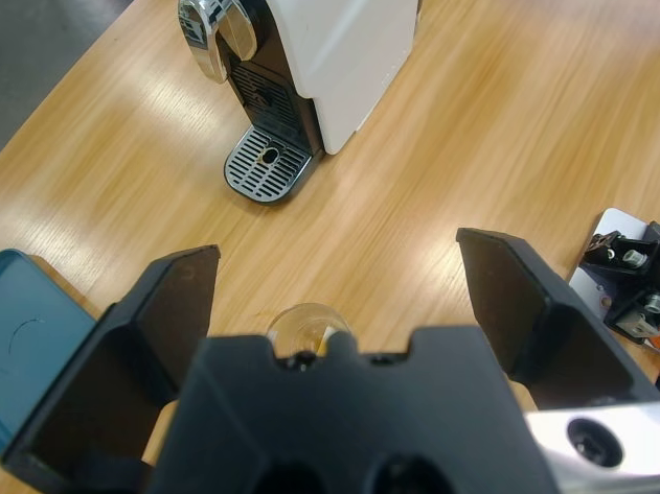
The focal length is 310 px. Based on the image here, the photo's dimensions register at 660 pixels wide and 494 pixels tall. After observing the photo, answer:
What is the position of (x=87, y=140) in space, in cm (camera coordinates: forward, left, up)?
(42.0, 31.7, 13.9)

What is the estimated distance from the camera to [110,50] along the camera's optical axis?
0.462 metres

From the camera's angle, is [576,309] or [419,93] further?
[419,93]

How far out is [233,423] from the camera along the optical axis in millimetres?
43

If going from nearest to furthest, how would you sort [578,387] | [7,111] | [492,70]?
[578,387] → [492,70] → [7,111]

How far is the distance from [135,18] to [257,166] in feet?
1.139

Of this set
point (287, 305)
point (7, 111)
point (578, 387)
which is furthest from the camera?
point (7, 111)

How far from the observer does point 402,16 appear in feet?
1.054

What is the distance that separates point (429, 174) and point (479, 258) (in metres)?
0.263

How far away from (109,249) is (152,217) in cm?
6.1

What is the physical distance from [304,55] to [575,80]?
1.097ft

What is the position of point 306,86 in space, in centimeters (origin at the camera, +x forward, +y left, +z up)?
(25.3, 1.8, 12.6)

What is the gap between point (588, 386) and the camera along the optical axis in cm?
6.4

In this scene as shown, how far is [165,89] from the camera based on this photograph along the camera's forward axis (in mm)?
429

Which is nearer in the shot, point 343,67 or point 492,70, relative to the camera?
point 343,67

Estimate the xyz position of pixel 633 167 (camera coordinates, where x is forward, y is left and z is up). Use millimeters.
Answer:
(322, -324, 85)

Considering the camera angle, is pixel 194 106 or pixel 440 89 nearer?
pixel 440 89

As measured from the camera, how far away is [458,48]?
0.392 meters

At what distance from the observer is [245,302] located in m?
0.332

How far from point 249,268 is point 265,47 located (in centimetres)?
20.4

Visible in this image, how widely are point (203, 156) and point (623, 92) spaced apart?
0.498 meters

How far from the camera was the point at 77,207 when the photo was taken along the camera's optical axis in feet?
1.288

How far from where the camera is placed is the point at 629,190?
316 millimetres
